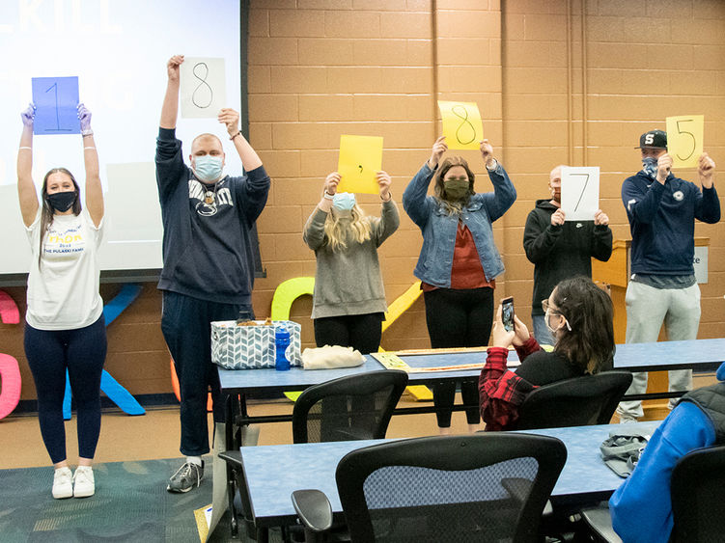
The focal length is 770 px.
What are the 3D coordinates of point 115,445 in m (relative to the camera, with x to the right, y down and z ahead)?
(-1.38, 0.97, 4.30)

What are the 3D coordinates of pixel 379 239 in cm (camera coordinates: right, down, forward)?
(9, -16, 392)

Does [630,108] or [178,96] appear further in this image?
[630,108]

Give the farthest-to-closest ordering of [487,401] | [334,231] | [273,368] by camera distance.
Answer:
[334,231] → [273,368] → [487,401]

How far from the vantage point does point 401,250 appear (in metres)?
5.32

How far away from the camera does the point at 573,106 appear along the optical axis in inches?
217

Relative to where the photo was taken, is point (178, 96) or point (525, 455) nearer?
point (525, 455)

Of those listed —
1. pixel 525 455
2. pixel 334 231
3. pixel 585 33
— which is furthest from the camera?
pixel 585 33

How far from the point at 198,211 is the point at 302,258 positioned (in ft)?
6.23

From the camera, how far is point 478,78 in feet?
17.3

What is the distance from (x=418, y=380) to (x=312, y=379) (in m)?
0.39

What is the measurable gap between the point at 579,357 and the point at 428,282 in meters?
1.66

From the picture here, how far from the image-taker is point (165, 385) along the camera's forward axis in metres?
5.15

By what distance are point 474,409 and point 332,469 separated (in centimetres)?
202

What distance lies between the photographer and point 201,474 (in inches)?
139

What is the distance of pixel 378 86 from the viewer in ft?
17.2

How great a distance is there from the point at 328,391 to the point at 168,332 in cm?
134

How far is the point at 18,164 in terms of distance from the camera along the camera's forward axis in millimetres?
3473

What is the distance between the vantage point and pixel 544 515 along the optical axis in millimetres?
1568

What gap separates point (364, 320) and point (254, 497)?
2.23m

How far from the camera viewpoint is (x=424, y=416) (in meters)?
4.94

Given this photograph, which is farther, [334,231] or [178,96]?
[334,231]

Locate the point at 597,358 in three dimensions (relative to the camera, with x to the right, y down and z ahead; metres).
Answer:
(0.68, 0.25, 2.23)
